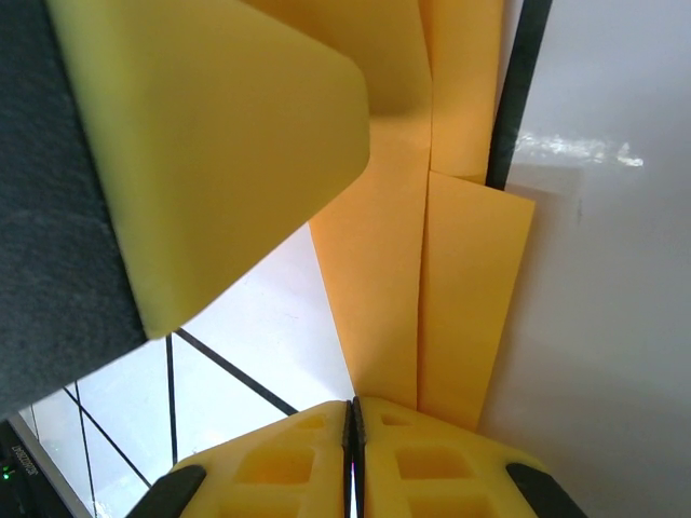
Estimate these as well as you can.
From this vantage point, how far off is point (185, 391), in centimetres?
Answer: 15.3 cm.
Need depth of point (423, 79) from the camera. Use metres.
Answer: 0.067 m.
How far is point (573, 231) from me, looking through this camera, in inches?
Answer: 2.5 in.
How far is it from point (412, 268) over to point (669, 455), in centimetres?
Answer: 4.7 cm.
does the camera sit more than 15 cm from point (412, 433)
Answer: Nope.
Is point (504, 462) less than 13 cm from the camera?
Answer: Yep.
